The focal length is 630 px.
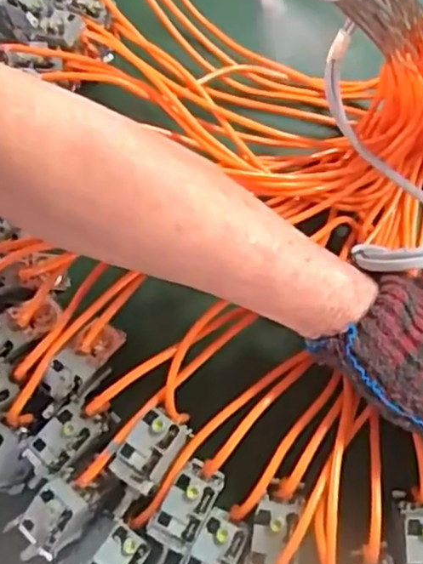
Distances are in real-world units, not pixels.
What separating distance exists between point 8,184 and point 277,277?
13.1 cm

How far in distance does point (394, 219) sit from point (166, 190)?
0.19 metres

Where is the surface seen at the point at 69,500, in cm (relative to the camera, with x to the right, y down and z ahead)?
(-7.1, 10.9, 33.9)

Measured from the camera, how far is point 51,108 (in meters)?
0.28

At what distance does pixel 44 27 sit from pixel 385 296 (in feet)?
0.97

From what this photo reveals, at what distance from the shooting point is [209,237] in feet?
0.97

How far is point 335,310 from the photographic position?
308 millimetres

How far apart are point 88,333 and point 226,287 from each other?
0.09m

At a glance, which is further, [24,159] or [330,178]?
[330,178]

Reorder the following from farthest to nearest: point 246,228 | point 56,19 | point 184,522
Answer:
point 56,19 → point 184,522 → point 246,228

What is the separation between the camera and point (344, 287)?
0.31 m

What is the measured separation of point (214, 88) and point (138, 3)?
100mm

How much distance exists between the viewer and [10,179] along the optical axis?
0.930 ft

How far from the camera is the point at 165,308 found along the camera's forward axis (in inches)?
16.29

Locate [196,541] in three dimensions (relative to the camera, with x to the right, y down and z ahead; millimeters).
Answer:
(-7, 129, 336)

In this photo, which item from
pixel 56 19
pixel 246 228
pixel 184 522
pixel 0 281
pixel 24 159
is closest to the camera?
pixel 24 159

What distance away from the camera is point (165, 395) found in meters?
0.35

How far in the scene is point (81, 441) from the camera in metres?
0.35

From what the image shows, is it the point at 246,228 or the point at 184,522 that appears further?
the point at 184,522

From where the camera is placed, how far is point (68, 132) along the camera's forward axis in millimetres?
274

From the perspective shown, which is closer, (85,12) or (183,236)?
(183,236)

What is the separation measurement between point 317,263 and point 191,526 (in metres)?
0.15

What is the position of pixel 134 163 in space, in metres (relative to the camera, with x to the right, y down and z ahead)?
(-0.035, -0.054, 0.285)
